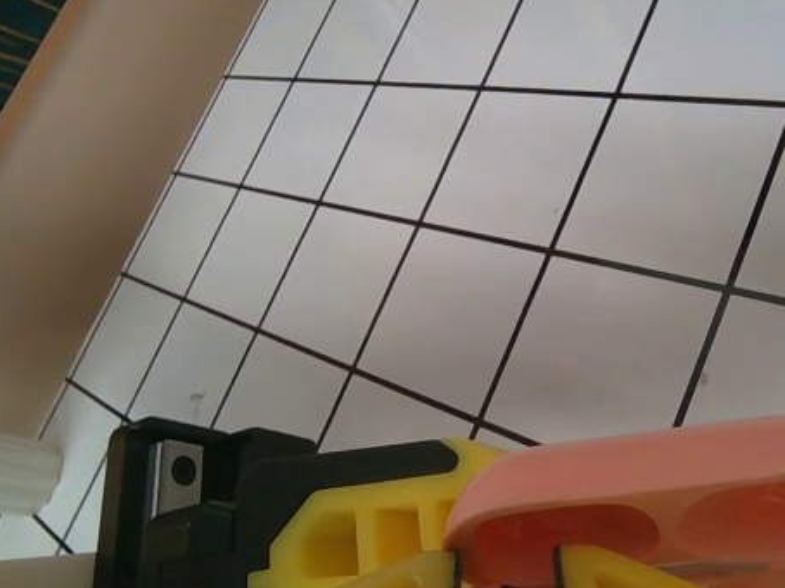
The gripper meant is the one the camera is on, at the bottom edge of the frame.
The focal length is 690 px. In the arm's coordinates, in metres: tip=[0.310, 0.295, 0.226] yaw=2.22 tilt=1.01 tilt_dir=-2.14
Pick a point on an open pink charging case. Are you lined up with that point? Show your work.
Open pink charging case: pixel (685, 509)
Spot straight below the gripper: (509, 586)
Offset right in the picture ≈ 0.025 m
Offset up in the picture ≈ 0.008 m
Picture right, in the arm's axes = (cos(yaw), sin(yaw)) = (cos(2.22), sin(2.22)) = (-0.605, 0.797)
Picture up, in the arm's axes = (-sin(yaw), cos(yaw)) = (-0.797, -0.605)
Move = offset right × picture right + offset up × picture up = 0.025 × (-0.605, 0.797) + 0.008 × (-0.797, -0.605) = (-0.022, 0.015) m
Target = tip + move = (0.310, 0.295) + (-0.022, 0.015) = (0.288, 0.310) m
Length of the move = √((-0.022)² + 0.015²) = 0.027 m
Lined up (within 0.02 m)? 0.027 ≥ 0.02, so no
